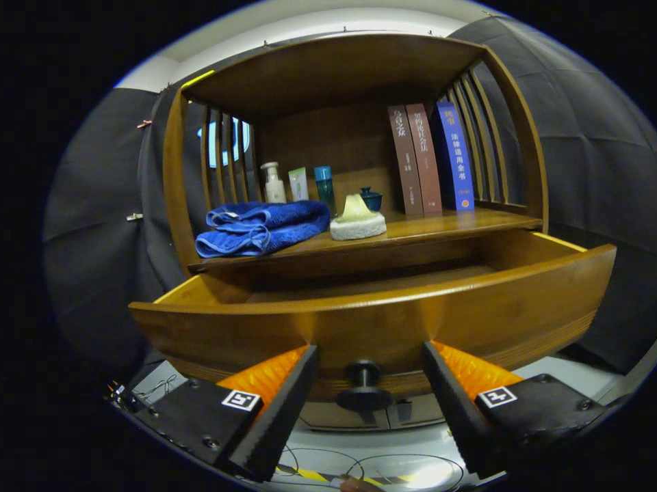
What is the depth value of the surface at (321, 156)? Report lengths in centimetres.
56.5 centimetres.
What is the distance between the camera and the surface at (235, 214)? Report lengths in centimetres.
34.5 centimetres.
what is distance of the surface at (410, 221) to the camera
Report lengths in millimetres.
334 millimetres.
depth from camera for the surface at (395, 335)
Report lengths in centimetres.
12.4 centimetres.
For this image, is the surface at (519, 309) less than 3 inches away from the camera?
No.
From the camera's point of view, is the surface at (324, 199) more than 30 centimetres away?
Yes.
